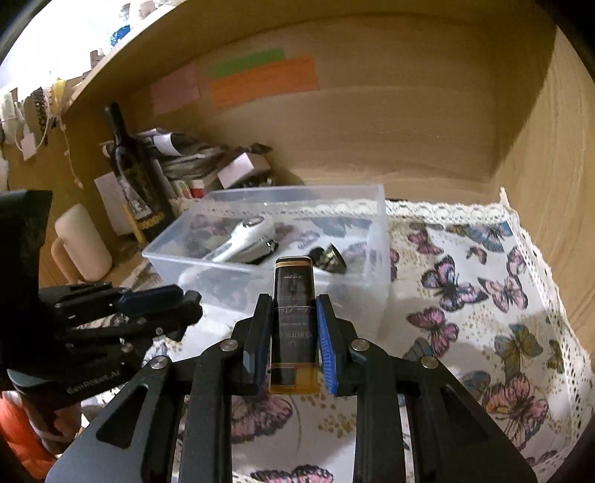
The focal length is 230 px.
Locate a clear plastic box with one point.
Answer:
(378, 238)

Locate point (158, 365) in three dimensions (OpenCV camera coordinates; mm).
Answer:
(-46, 41, 62)

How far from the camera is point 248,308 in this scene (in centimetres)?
22.1

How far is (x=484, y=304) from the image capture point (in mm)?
170

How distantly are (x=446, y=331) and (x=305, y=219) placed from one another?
254mm

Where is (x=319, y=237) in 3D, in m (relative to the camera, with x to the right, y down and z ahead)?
(0.039, -0.012, 0.314)

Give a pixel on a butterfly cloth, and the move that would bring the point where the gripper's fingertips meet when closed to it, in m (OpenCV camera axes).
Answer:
(483, 297), offset (0.205, 0.018, 0.047)

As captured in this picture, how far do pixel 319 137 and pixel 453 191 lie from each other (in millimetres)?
263

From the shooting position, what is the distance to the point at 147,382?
5.4cm

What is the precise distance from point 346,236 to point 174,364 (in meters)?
0.272

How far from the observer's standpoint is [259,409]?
146 millimetres

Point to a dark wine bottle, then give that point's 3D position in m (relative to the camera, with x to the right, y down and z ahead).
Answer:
[138,182], at (-0.256, -0.107, 0.310)

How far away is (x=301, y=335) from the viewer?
103 mm

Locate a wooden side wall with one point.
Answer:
(558, 186)

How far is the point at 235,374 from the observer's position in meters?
0.067

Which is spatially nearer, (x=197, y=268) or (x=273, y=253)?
(x=197, y=268)

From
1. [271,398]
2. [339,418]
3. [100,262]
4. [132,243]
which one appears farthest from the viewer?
[132,243]

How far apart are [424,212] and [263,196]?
0.242 metres

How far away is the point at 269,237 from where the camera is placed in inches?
11.94

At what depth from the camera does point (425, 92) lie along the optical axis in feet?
0.833

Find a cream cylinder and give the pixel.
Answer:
[84,242]

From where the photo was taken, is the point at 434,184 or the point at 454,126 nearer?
the point at 454,126
